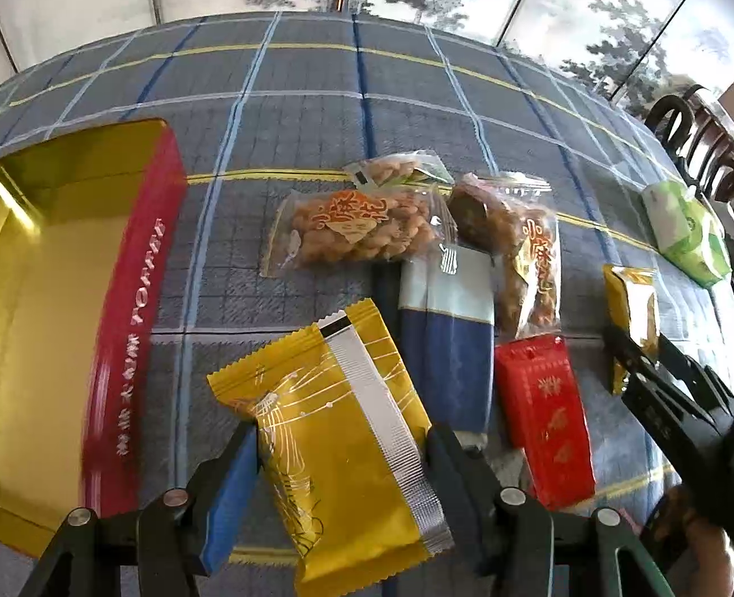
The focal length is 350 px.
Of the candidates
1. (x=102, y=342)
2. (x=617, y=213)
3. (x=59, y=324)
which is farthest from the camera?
(x=617, y=213)

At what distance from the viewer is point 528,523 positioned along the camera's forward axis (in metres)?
0.058

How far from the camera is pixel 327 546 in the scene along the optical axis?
0.089 meters

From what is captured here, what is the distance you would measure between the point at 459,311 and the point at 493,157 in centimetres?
16.9

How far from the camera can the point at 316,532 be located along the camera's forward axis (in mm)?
92

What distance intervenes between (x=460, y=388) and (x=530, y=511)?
0.098 m

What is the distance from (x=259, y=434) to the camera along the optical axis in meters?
0.108

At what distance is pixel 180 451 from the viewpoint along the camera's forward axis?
13.7 centimetres

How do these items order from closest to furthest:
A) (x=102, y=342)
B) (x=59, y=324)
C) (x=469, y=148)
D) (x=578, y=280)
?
(x=102, y=342), (x=59, y=324), (x=578, y=280), (x=469, y=148)

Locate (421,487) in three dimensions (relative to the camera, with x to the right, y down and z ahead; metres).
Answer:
(0.019, 0.060, 0.100)

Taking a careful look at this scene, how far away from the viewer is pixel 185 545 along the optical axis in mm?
53

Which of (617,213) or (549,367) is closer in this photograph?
(549,367)

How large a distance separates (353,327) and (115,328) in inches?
3.96

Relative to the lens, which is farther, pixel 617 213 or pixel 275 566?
pixel 617 213

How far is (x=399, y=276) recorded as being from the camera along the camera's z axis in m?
0.195

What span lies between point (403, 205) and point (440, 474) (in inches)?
5.26

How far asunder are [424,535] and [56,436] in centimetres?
19.0

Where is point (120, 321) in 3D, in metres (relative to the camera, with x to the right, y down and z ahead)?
(-0.105, 0.007, 0.122)

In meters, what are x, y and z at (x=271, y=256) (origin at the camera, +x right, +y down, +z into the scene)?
(-0.053, -0.024, 0.188)

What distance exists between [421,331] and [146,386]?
0.142m

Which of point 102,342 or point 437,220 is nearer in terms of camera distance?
point 102,342

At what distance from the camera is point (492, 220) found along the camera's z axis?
0.608 ft

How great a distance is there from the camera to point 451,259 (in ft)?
0.588
